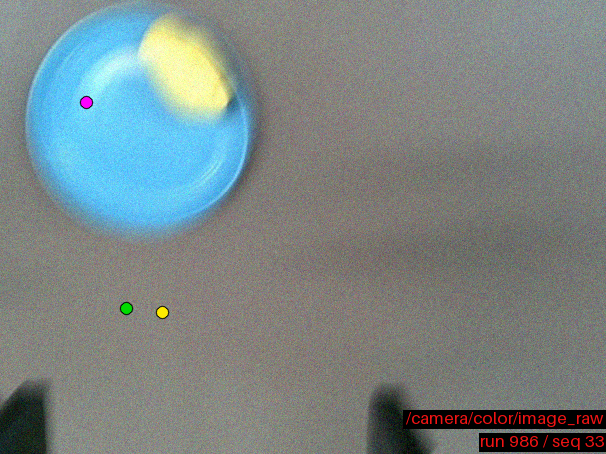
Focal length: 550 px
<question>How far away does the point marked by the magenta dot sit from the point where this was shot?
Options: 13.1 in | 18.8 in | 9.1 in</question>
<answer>18.8 in</answer>
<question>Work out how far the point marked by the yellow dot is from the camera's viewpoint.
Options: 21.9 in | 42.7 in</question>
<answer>21.9 in</answer>
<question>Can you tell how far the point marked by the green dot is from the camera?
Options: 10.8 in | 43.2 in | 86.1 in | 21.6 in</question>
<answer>21.6 in</answer>
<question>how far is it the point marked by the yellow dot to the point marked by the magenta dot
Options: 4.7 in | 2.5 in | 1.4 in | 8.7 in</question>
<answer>8.7 in</answer>
